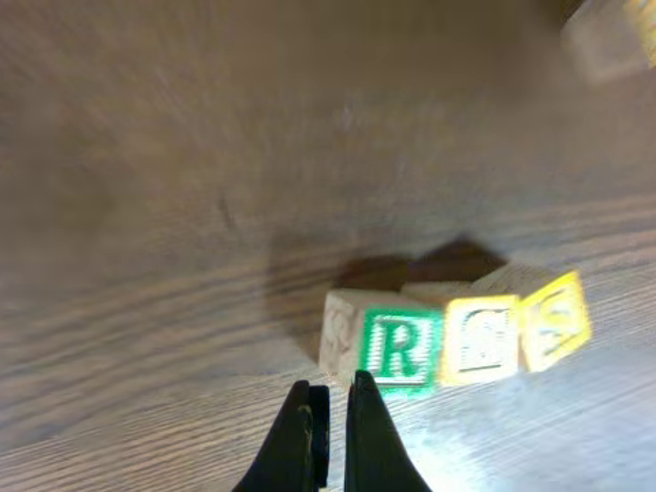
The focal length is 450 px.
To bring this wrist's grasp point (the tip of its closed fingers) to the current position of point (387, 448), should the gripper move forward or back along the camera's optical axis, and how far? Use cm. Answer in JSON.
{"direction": "back", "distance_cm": 3.1}

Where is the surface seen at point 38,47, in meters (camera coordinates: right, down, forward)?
(-0.083, -0.057, 0.125)

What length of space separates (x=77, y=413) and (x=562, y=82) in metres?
0.23

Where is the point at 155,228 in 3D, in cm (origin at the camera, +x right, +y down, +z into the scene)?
(-5.5, -0.5, 14.0)

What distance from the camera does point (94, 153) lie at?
0.434 ft

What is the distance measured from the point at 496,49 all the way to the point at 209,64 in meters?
0.12

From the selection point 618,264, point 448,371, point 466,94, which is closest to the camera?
point 448,371

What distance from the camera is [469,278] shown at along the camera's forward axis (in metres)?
0.19

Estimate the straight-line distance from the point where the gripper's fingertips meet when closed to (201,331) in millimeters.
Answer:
66

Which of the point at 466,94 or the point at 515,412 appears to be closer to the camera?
the point at 466,94

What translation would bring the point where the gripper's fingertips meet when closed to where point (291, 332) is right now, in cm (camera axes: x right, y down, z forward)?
(-1.0, -0.3, 6.5)

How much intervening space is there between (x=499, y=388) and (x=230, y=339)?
125mm

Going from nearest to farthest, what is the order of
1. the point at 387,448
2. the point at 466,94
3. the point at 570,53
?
the point at 387,448, the point at 466,94, the point at 570,53

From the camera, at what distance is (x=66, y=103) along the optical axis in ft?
0.42

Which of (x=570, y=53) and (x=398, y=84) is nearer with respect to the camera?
(x=398, y=84)

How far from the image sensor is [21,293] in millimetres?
127

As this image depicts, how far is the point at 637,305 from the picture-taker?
0.23 m

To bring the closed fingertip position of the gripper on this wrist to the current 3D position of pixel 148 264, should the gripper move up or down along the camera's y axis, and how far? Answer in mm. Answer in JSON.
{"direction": "up", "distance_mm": 28}

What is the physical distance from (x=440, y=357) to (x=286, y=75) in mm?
109

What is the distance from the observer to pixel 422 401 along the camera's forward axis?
7.30 inches

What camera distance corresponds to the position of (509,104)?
19.1 cm

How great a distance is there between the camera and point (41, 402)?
131 mm

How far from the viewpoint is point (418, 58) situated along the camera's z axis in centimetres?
17.3

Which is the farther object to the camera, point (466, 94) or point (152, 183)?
point (466, 94)

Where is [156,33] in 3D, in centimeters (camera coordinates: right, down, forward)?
(-5.3, -6.6, 13.6)

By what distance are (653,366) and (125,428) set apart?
0.866ft

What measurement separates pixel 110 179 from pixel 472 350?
13.1 centimetres
